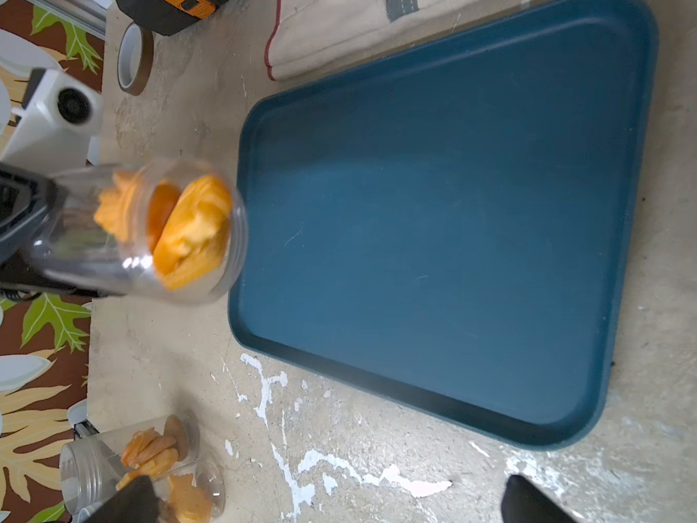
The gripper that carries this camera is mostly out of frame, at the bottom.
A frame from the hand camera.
the cookies lateral side vs the fingertips ... left
the cookies along-axis distance ahead of gripper (cm) ... 9
the cookies up/down from approach axis (gripper frame) (cm; positive means up) ... 4
